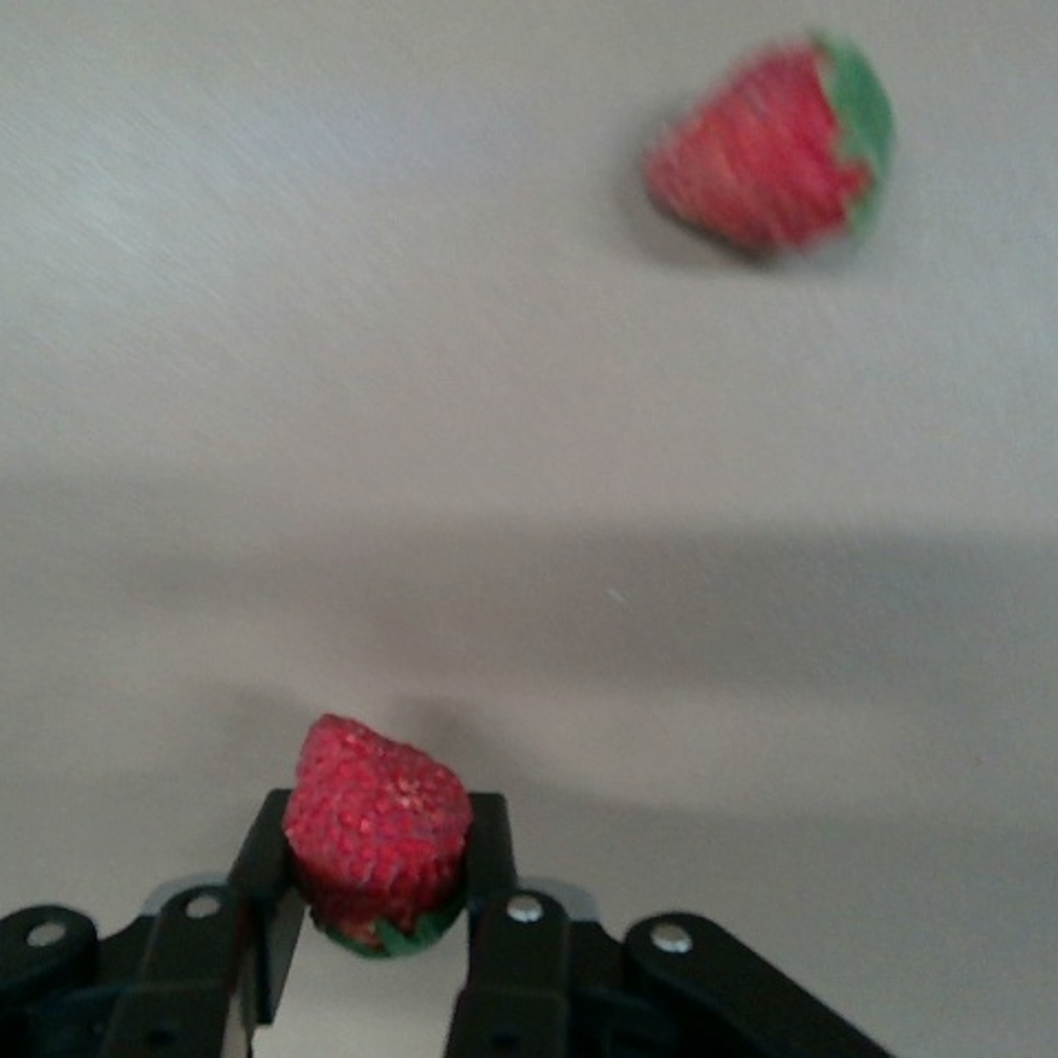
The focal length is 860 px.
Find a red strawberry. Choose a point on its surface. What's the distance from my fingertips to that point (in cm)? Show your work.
Where the fingertips would meet: at (390, 843), depth ≈ 16.4 cm
Red strawberry: at (380, 814), depth ≈ 13.1 cm
Forward = object depth − fingertip depth = 13.1 − 16.4 = -3.3 cm
Right of the fingertips ≈ 0.1 cm
Down from the fingertips ≈ -1.7 cm
Total distance = √(forward² + right² + down²) = √((-3.3)² + 0.1² + (-1.7)²) = 3.7 cm
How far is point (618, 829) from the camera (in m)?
0.17
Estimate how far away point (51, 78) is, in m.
0.15
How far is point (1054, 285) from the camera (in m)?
0.15
